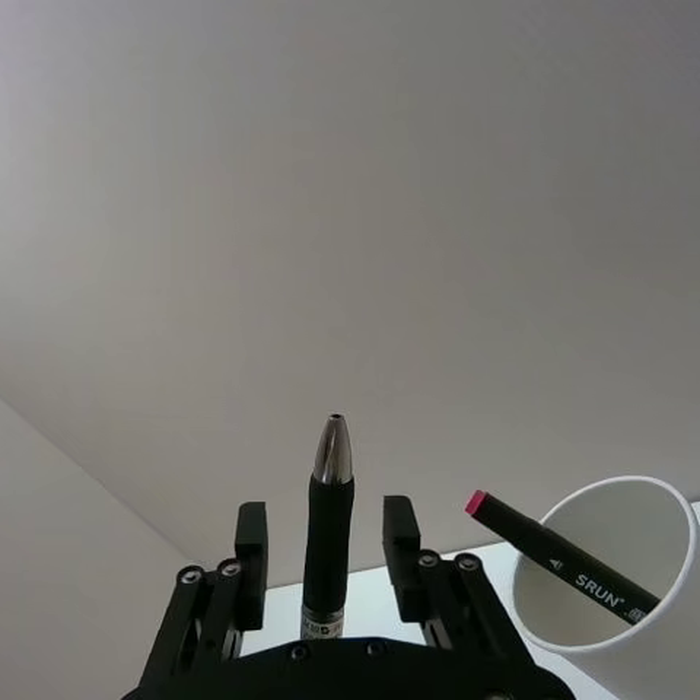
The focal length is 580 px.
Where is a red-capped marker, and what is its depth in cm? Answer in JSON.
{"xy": [562, 562], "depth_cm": 27.0}
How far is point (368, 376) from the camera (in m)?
0.449
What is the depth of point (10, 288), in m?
0.607
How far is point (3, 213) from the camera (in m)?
0.525
